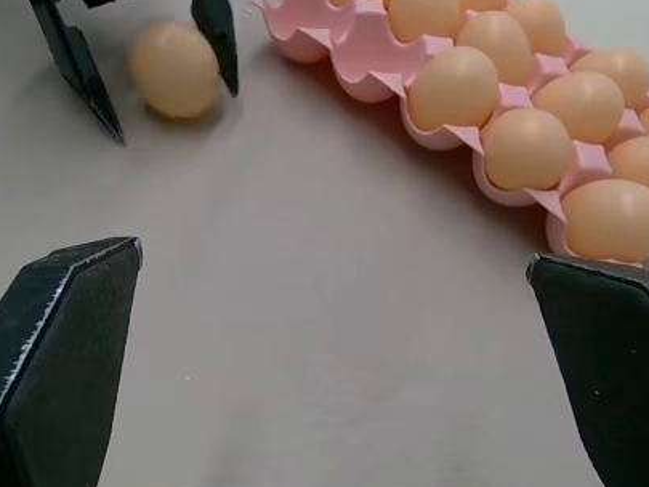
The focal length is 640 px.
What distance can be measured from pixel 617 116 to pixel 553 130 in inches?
2.17

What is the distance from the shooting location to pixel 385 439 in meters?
0.223

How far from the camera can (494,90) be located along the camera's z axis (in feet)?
0.952

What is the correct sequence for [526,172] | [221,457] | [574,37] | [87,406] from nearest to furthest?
[87,406] → [221,457] → [526,172] → [574,37]

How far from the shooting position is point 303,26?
1.083 ft

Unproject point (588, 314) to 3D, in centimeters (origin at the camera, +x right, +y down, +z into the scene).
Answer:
(3.6, 1.0, 8.8)

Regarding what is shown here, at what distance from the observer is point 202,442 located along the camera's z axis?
0.681 ft

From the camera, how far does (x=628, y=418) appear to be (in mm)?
79

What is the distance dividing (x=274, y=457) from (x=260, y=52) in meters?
0.223

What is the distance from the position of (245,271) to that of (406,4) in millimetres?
162

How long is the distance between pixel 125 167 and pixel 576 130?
20.7 cm

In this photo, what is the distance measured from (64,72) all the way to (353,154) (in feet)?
0.458

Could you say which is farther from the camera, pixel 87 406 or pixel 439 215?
pixel 439 215

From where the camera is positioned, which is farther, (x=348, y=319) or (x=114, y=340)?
(x=348, y=319)

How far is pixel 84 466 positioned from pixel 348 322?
0.592 feet

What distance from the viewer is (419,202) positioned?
30.6 centimetres

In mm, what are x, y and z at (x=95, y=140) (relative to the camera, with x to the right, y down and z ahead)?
(-103, -47, 279)

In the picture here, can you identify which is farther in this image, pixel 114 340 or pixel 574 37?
pixel 574 37

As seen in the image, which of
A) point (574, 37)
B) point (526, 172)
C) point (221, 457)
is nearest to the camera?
point (221, 457)

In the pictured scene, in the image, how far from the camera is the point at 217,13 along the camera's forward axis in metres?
0.290

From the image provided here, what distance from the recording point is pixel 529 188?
274 millimetres

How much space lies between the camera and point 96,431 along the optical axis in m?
0.079

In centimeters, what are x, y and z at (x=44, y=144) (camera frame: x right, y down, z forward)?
(-12.3, -4.3, 27.1)
